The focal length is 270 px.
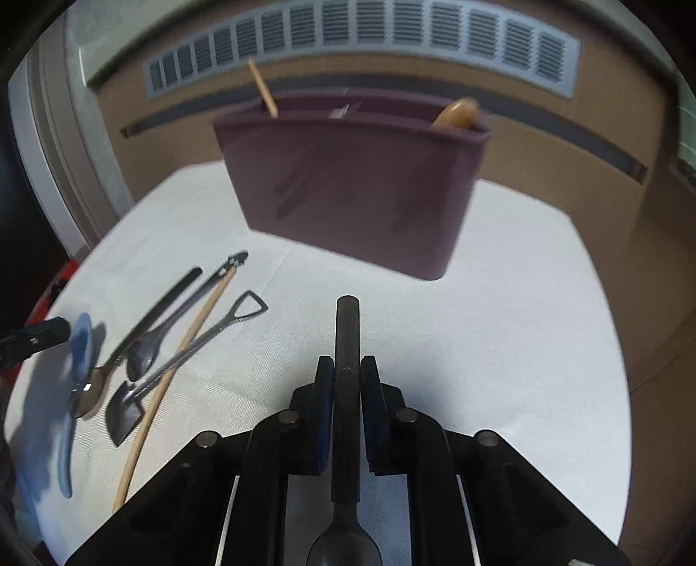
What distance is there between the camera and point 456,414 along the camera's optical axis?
0.396 feet

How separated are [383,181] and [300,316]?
0.094 metres

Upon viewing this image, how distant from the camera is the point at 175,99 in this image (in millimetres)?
265

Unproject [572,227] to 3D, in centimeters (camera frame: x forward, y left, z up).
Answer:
(22.5, -26.7, 8.1)

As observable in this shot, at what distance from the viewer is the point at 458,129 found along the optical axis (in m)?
0.129

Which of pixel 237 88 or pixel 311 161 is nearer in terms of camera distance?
pixel 311 161

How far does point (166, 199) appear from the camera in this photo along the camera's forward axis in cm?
29.0

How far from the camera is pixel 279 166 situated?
0.506 feet

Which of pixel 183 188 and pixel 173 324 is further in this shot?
pixel 183 188

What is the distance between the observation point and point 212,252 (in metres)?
0.209

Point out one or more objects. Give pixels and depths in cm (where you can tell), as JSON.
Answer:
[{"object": "dark-handled spoon", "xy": [138, 328], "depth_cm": 15.9}, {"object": "shovel-shaped spoon", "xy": [126, 413]}, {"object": "maroon utensil holder", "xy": [352, 192], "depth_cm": 14.8}, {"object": "black spoon", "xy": [347, 348]}, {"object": "steel spoon", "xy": [174, 322], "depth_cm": 16.4}]

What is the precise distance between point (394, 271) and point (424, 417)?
12.3 centimetres

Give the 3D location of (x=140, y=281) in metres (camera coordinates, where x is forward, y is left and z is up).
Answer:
(0.194, 0.190, 0.013)

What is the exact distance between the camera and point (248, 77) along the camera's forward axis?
23.4 centimetres

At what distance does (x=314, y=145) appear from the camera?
0.132 m

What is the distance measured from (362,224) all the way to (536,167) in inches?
9.46

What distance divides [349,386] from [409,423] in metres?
0.043

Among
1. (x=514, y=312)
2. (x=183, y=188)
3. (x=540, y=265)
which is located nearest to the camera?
(x=514, y=312)
